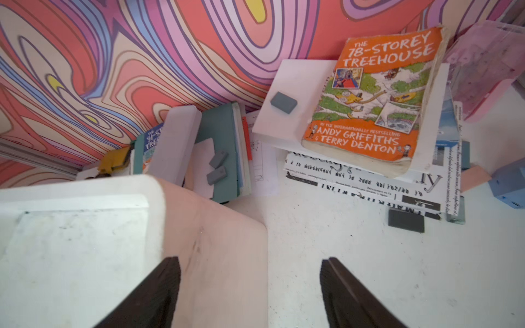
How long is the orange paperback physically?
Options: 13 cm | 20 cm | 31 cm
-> 20 cm
